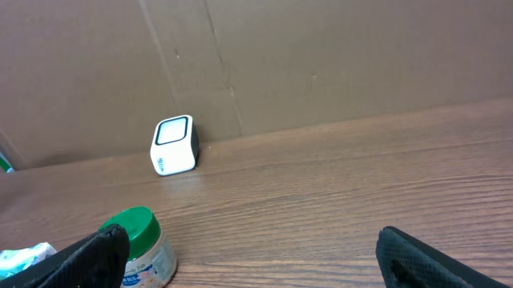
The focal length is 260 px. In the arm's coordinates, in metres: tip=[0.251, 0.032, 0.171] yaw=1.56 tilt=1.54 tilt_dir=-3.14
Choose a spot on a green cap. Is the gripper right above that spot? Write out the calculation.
Green cap: pixel (136, 219)
Where the gripper would land: below the picture
Gap right in the picture ≈ -0.163 m
Gap up in the picture ≈ 0.153 m
Picture right, in the arm's axes = (cos(yaw), sin(yaw)) = (cos(1.56), sin(1.56)) = (0.011, 1.000)
Picture up, in the arm's axes = (-sin(yaw), cos(yaw)) = (-1.000, 0.011)
Move = gap right · picture right + gap up · picture up = -0.163 · (0.011, 1.000) + 0.153 · (-1.000, 0.011) = (-0.155, -0.161) m
New position = tip + move = (0.251, 0.032) + (-0.155, -0.161) = (0.096, -0.129) m
Distance to move = √((-0.155)² + (-0.161)²) = 0.223 m
Lined up (within 0.02 m)? 0.223 ≥ 0.02, so no
